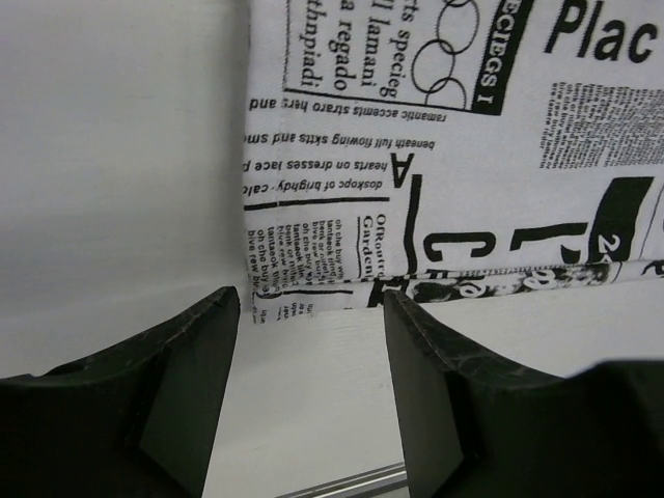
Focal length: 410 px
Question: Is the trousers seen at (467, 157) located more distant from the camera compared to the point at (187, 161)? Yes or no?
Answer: Yes

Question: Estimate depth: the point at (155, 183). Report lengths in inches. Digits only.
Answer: 5.9

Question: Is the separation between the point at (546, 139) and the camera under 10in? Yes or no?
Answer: Yes

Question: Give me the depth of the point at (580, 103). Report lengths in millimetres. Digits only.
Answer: 182

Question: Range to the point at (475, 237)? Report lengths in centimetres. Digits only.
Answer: 19.8

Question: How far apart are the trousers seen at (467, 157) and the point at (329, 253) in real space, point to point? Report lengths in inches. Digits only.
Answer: 2.9

